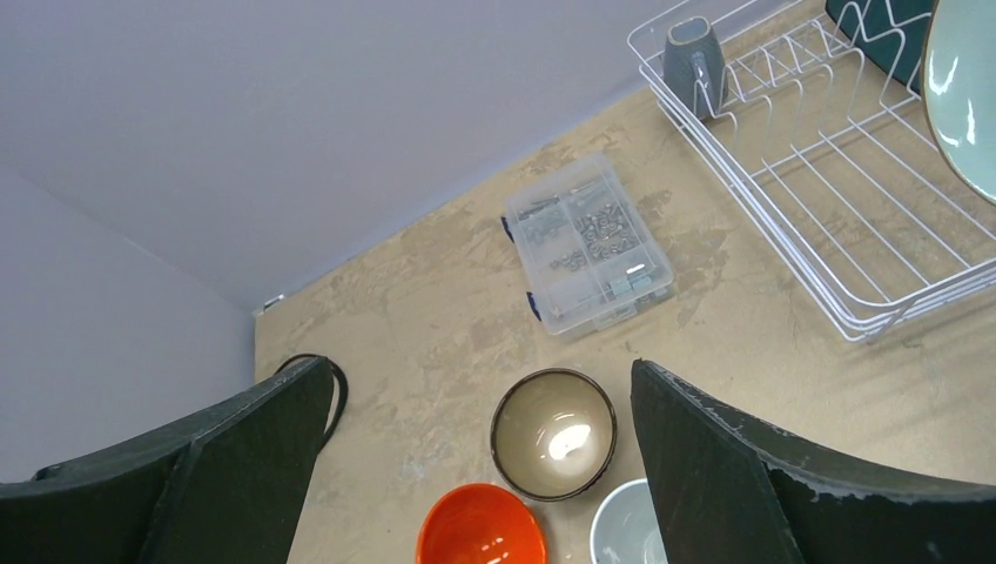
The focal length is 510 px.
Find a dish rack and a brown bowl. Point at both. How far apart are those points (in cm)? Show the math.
Dish rack: at (814, 143), depth ~ 52.7 cm
Brown bowl: at (554, 414), depth ~ 47.5 cm
Gap in the image plane ~ 38.7 cm
Depth gap = 52.7 - 47.5 = 5.2 cm
Straight-line distance = sqrt(gap in the image plane**2 + depth gap**2) = sqrt(38.7**2 + 5.2**2) = 39.0 cm
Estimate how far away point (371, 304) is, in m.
0.69
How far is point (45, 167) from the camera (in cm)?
56.0
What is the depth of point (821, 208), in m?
0.49
